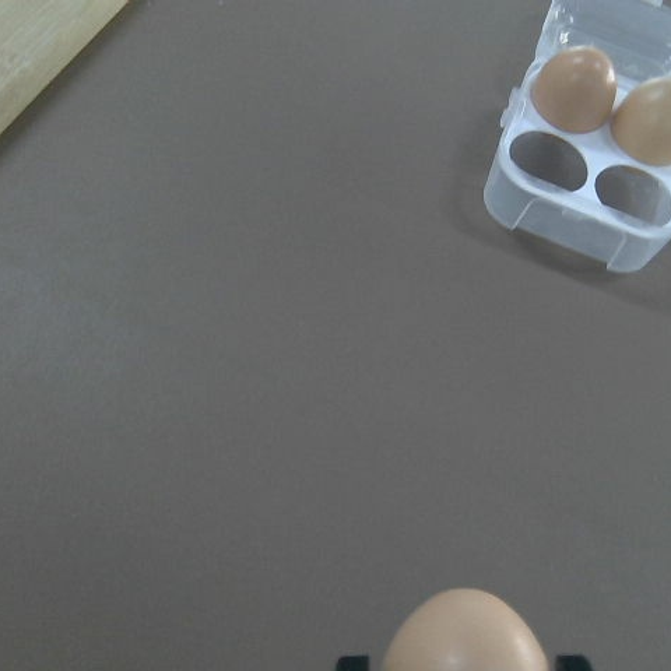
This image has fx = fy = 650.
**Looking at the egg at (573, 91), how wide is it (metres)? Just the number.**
0.042

